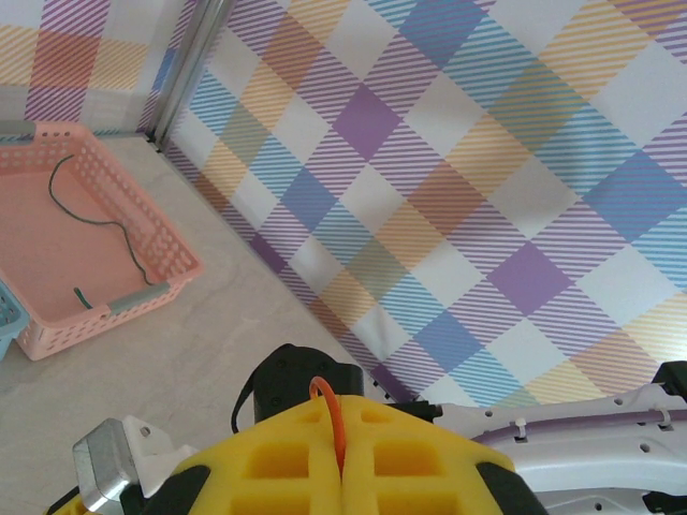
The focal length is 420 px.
1. Looking at this photo, what's the depth of pixel (437, 412)? Give it in mm. Digits only.
322
2. From where this photo was taken, how far away is pixel (579, 476)? Give it in mm. Digits only.
285
3. What's farther from the viewpoint: pixel (617, 429) or pixel (235, 34)?
pixel (235, 34)
4. Using depth, how far is pixel (579, 476) from pixel (81, 147)? Give it in mm. Digits only.
698
